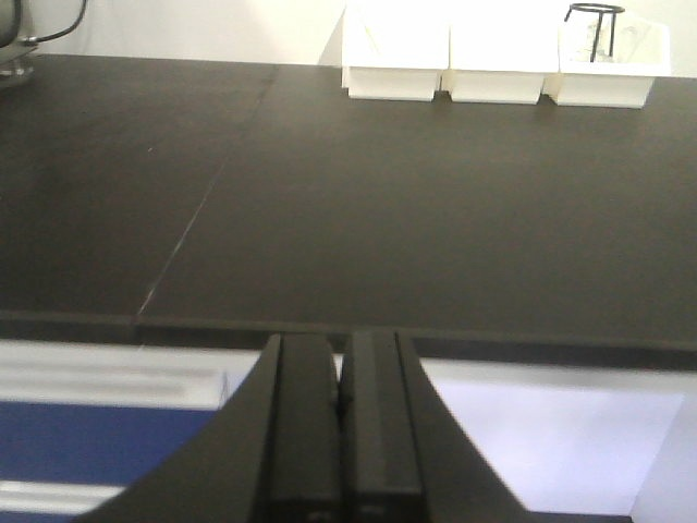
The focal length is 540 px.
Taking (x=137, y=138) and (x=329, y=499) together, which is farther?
(x=137, y=138)

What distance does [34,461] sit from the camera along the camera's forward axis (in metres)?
0.468

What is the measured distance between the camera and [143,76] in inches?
34.84

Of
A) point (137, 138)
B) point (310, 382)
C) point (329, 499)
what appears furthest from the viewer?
point (137, 138)

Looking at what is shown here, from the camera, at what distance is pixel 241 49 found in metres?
1.007

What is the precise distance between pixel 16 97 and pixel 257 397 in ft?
2.751

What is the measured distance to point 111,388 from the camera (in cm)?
41.7

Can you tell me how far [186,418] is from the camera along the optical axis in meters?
0.433

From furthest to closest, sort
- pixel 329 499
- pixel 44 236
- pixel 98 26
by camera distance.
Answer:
pixel 98 26 > pixel 44 236 > pixel 329 499

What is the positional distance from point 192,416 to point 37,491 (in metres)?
0.188

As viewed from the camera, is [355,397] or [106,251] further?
[106,251]

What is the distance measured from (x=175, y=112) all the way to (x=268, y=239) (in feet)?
1.193

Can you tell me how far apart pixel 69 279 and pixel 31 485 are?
0.718 feet

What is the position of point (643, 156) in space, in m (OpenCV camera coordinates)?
(0.370, -0.099, 0.664)

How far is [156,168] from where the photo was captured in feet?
1.907

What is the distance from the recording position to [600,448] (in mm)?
939

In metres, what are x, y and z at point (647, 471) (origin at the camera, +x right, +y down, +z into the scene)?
(0.604, 0.460, 1.067)

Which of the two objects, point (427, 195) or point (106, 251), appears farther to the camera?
point (427, 195)

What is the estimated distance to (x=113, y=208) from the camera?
1.650 feet

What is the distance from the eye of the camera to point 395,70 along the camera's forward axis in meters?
0.796

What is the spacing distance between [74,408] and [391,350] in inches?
15.98

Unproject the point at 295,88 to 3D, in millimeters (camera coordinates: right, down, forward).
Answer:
(-69, -235, 856)

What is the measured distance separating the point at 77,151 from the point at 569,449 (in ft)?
2.774
